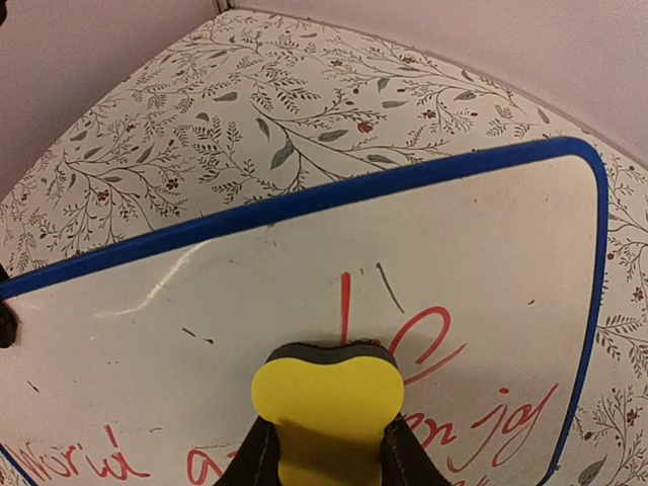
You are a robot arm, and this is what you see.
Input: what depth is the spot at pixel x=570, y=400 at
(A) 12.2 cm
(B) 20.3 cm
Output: (A)
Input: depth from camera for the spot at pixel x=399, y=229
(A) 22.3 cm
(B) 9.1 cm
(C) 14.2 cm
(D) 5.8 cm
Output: (B)
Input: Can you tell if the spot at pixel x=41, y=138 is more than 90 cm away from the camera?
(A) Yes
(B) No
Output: (B)
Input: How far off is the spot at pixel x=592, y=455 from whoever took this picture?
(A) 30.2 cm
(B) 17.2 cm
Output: (B)
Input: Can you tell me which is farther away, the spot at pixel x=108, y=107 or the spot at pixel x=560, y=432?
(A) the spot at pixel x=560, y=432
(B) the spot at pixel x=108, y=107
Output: (B)
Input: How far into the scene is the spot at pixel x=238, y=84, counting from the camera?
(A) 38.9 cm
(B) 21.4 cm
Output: (A)
